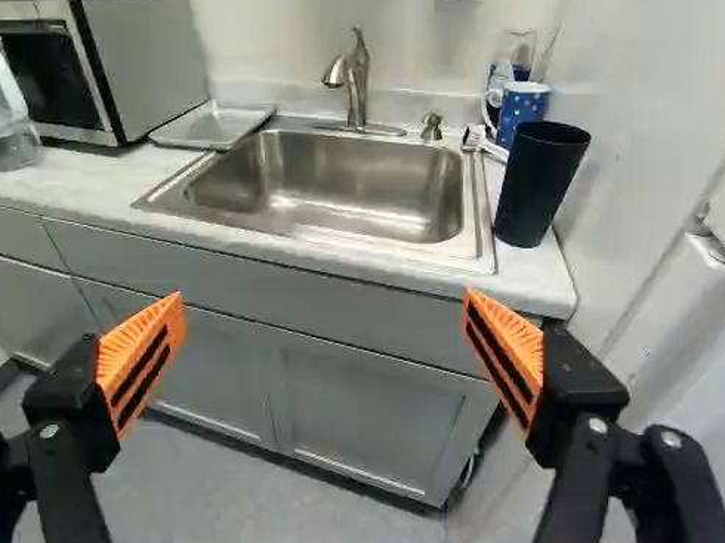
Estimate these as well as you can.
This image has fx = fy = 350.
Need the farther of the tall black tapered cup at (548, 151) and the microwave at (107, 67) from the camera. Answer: The microwave.
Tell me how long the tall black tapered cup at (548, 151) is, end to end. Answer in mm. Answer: 179 mm.
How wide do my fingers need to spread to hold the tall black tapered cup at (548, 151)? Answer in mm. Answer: 79 mm.
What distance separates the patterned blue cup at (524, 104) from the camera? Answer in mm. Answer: 716 mm.
